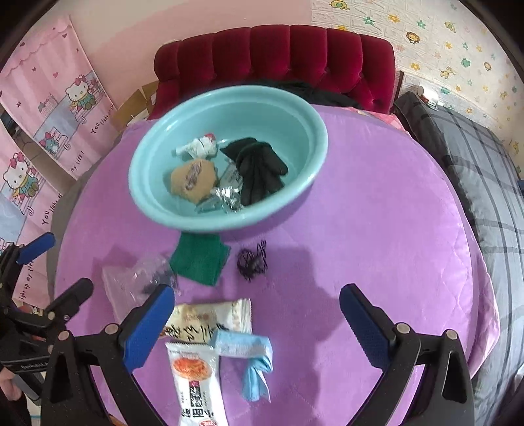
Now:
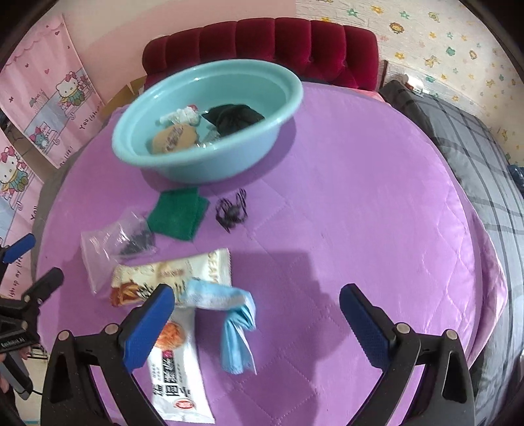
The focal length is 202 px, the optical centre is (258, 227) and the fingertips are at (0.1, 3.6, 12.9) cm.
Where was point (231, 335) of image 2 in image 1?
[253, 376]
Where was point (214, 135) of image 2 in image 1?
[232, 170]
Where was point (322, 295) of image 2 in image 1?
[330, 341]
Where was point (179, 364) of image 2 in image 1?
[204, 393]
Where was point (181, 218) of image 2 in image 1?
[204, 263]
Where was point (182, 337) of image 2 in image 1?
[208, 371]
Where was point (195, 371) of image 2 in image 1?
[218, 398]
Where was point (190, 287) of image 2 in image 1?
[218, 337]
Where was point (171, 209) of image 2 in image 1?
[193, 254]
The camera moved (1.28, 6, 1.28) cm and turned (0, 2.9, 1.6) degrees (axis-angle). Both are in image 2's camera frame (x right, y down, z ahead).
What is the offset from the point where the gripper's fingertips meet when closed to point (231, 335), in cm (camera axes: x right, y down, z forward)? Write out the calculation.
Same point in image 1: (253, 376)
Lens distortion: too large to triangulate
Estimated depth ≈ 14.8 cm
Right of the camera ≈ -2.2 cm
Down from the camera ≈ 8.9 cm
From the fingertips = (right, down, depth) - fingertips = (-2.2, 8.9, 14.8) - (0.1, 3.6, 12.9) = (-2.3, 5.3, 1.9) cm
Would the fingertips close on that exact spot? no
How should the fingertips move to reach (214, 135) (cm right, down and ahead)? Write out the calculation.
Same point in image 1: (232, 170)
Lens distortion: too large to triangulate
Estimated depth ≈ 30.3 cm
Right of the camera ≈ -7.3 cm
Down from the camera ≈ -15.0 cm
From the fingertips = (right, down, depth) - fingertips = (-7.3, -15.0, 30.3) - (0.1, 3.6, 12.9) = (-7.4, -18.6, 17.4) cm
Would the fingertips close on that exact spot? no
